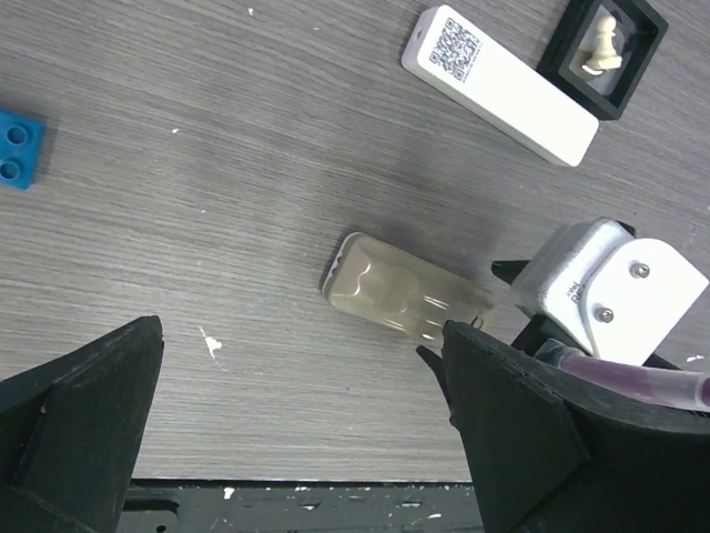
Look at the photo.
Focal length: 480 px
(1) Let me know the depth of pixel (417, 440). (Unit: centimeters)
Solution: 39 centimeters.
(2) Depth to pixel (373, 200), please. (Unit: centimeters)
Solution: 31 centimeters.
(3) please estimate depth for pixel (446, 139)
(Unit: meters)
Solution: 0.32 meters.
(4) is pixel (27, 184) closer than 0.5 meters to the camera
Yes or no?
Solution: Yes.
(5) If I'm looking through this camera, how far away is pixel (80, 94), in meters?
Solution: 0.22 meters.
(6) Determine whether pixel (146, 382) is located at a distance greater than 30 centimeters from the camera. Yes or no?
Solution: No.
